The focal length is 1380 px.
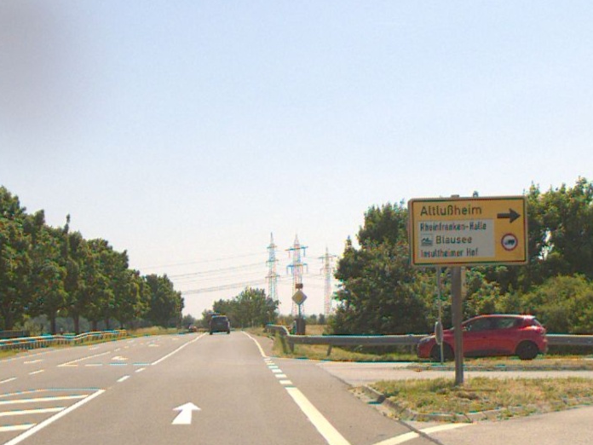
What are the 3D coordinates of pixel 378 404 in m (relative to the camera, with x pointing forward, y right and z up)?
(24.00, 1.44, -3.04)

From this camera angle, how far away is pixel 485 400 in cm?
2225

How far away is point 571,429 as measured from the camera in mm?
18683

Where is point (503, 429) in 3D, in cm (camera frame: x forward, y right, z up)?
(1891, 286, -271)

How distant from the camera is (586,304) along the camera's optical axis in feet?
213

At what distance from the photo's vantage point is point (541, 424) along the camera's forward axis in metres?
19.5

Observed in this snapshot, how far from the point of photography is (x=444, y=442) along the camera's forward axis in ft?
55.1

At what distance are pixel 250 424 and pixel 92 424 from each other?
2.39 metres

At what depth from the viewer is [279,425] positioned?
19403mm

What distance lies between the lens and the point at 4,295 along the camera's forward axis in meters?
73.0

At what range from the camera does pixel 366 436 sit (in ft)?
57.5

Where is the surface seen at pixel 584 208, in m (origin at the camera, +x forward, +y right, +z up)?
(76.86, 15.97, 0.71)

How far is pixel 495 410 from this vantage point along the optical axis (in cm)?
2157

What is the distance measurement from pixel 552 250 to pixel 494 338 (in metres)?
34.5
